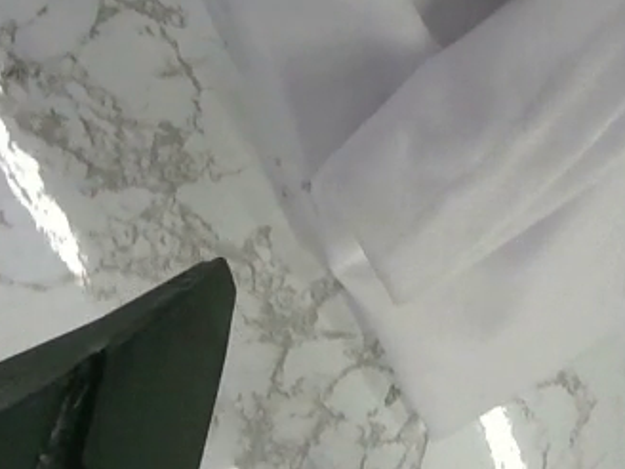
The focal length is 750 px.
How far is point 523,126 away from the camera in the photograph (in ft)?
0.598

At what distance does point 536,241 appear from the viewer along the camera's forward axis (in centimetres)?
25.9

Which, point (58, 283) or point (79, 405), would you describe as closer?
point (79, 405)

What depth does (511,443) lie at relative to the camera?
300 millimetres

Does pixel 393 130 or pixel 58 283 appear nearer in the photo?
pixel 393 130

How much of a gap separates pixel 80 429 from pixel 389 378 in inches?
7.25

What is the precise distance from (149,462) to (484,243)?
4.30 inches

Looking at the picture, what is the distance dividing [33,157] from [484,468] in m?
0.206

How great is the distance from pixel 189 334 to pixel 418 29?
12.5 cm

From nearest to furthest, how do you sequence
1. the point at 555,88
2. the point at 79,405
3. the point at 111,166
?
the point at 79,405
the point at 555,88
the point at 111,166

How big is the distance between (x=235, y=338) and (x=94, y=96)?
3.40 inches

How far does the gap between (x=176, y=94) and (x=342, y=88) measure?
0.152ft

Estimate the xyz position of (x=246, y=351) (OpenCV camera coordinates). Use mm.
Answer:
(-20, 37, 247)

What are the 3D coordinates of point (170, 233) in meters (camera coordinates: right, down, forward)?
(-0.039, -0.001, 0.223)

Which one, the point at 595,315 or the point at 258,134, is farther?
the point at 595,315

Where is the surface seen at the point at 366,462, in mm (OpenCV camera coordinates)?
(21, 84, 282)

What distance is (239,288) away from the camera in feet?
0.776

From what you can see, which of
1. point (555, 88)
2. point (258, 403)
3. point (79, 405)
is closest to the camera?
point (79, 405)

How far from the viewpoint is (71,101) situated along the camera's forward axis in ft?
0.658

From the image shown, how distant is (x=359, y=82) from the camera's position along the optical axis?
21.7cm

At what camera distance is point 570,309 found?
277mm

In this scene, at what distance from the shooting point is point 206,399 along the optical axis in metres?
0.138

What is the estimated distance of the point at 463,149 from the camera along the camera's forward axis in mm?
183
